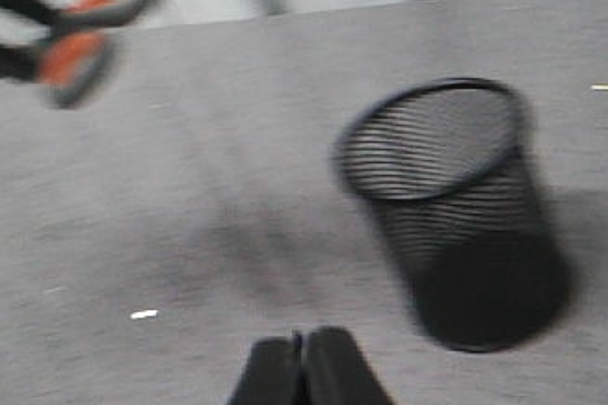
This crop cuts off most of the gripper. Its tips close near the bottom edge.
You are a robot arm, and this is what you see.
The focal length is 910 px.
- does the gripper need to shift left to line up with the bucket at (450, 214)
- No
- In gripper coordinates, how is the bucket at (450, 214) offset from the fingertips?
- 6.2 cm right, 8.1 cm down, 23.5 cm forward
